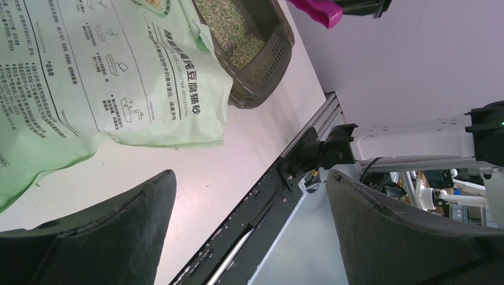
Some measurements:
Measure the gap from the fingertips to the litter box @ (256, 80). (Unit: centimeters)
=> Around 33 cm to the litter box.
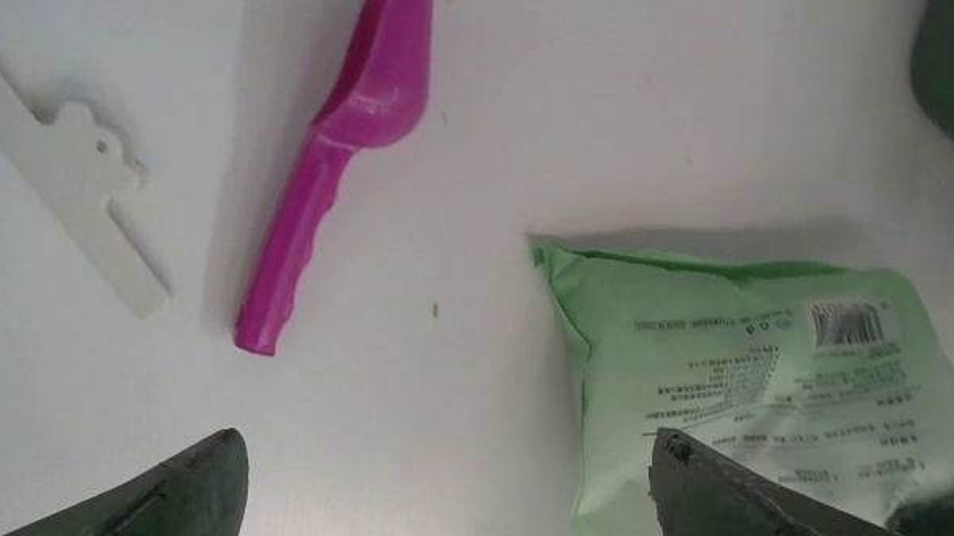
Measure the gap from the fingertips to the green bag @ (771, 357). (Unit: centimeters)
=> Around 30 cm to the green bag.
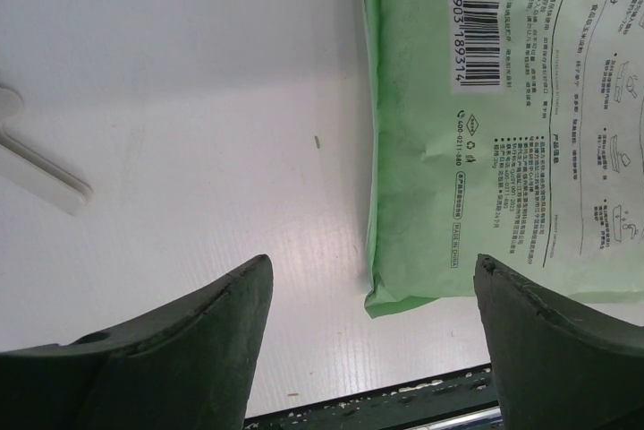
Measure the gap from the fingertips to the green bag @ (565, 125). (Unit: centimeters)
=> Around 16 cm to the green bag.
